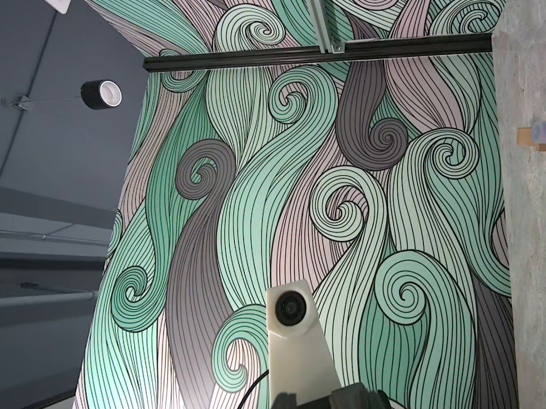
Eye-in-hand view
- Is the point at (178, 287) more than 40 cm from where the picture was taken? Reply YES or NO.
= YES
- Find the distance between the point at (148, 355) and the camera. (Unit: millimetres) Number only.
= 745
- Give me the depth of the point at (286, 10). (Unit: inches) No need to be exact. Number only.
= 25
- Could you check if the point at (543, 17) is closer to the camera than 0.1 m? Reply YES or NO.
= NO
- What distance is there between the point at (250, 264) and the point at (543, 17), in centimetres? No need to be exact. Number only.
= 66
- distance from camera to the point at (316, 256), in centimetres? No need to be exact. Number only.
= 65
